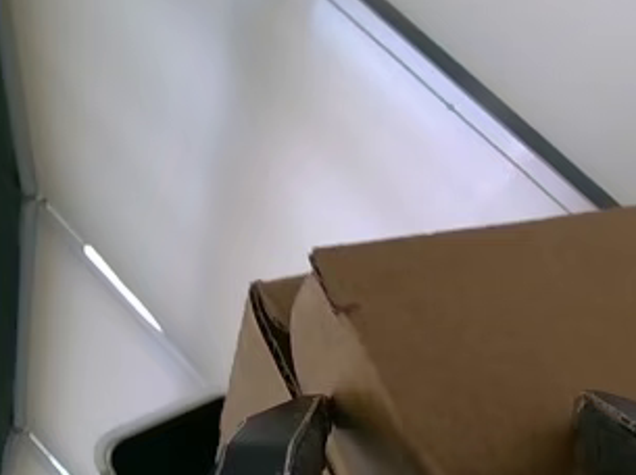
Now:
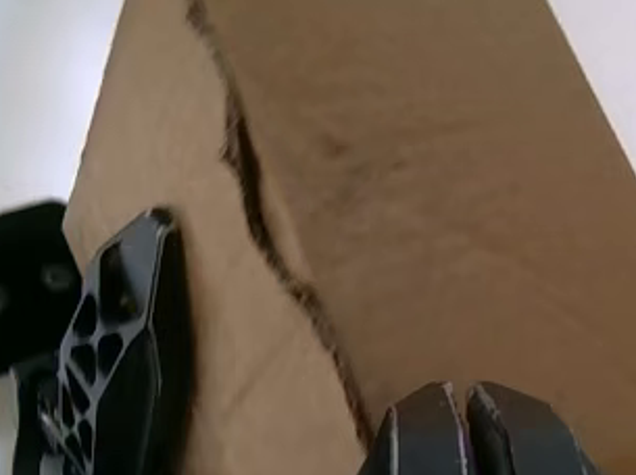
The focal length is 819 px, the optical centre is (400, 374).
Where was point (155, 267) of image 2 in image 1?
moved
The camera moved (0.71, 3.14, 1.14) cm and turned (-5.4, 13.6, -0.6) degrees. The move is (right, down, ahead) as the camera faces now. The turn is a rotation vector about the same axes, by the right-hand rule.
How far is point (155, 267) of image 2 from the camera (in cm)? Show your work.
In image 1: it moved, so can't triangulate
Depth by eye ≈ 13.2 cm
